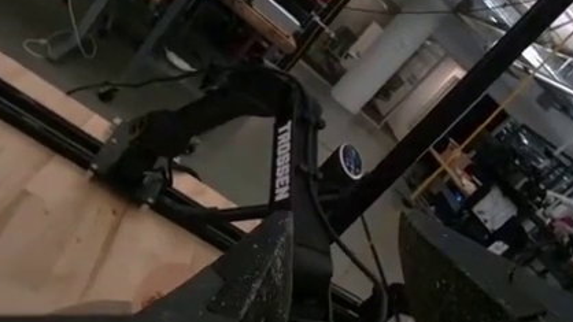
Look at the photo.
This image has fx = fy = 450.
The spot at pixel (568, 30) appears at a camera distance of one hundred sixty inches.
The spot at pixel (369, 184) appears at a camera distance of thirty-two inches.
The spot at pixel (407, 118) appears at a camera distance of two hundred twenty-two inches.
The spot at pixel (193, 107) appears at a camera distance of twenty-seven inches.
